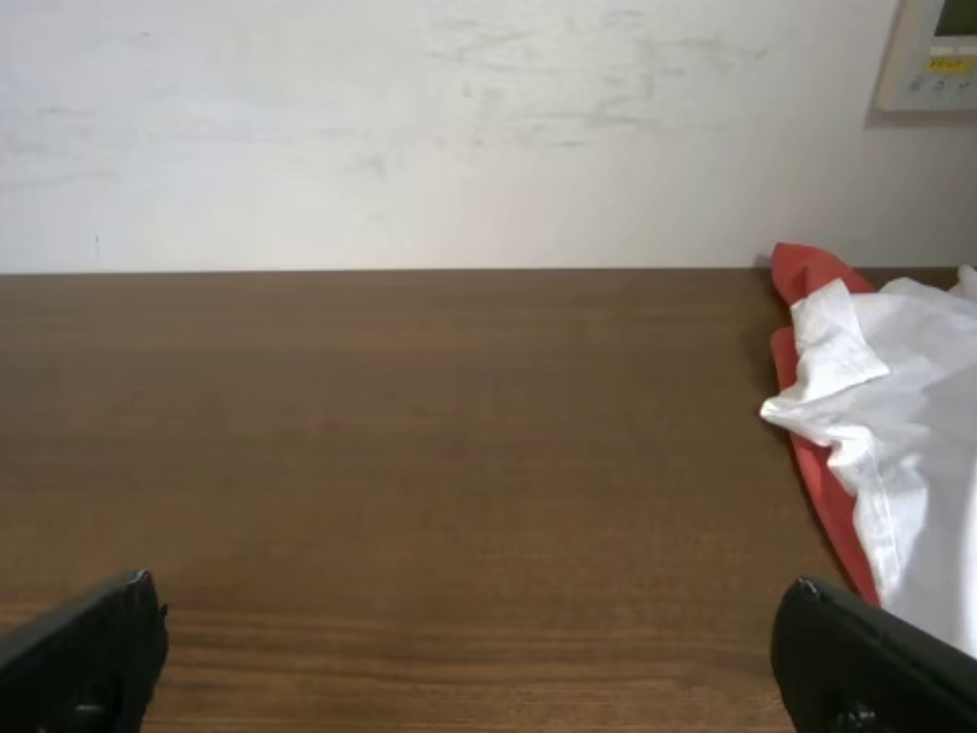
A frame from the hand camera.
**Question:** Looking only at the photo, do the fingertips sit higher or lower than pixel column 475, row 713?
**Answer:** In the photo, the fingertips appear higher than pixel column 475, row 713.

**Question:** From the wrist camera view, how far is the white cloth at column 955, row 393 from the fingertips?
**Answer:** The fingertips are 36.1 cm from the white cloth at column 955, row 393.

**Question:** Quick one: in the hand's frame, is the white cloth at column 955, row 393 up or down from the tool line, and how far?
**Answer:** In the gripper's frame, the vertical correction needed to align with the white cloth at column 955, row 393 is 8.7 cm down.

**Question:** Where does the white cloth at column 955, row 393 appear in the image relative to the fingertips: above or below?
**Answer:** The white cloth at column 955, row 393 appears above the fingertips in the image.

